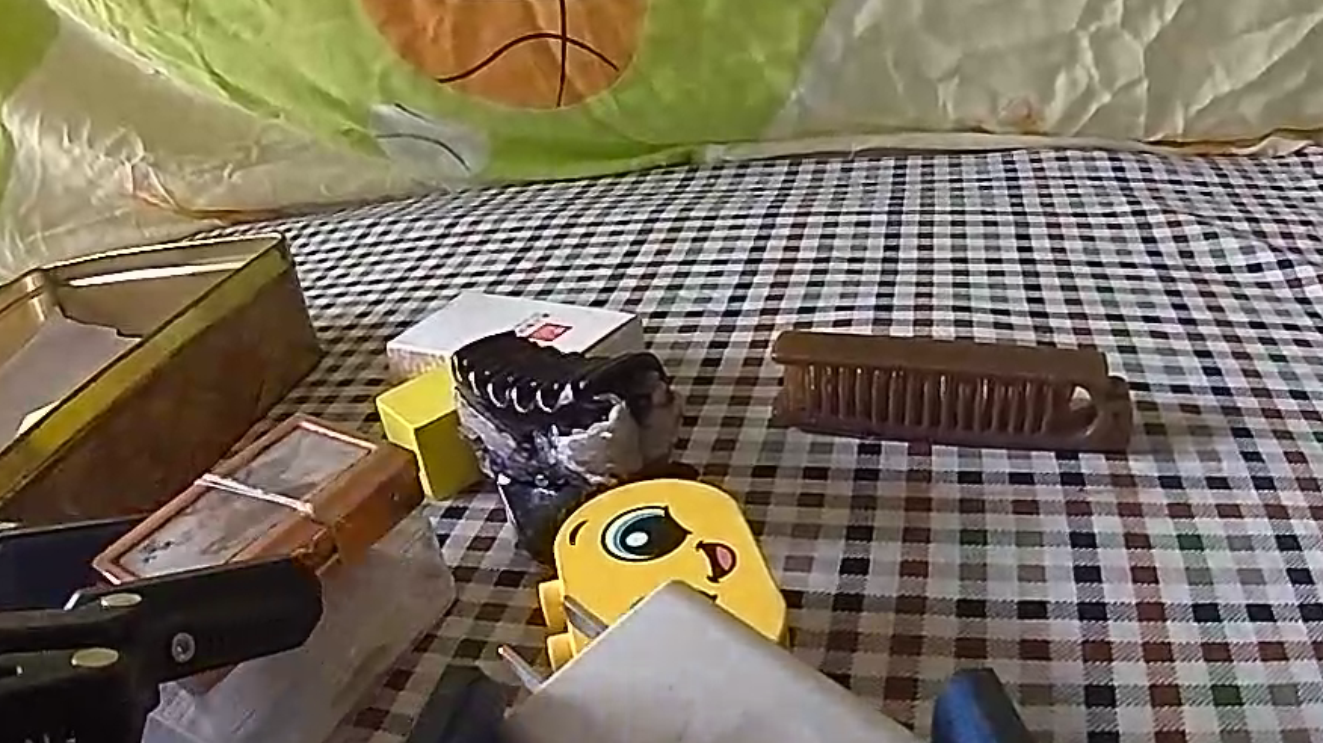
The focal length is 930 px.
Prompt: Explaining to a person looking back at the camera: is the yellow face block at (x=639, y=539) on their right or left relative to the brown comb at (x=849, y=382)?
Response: Right.

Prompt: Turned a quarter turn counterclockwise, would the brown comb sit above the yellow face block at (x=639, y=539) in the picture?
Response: Yes.

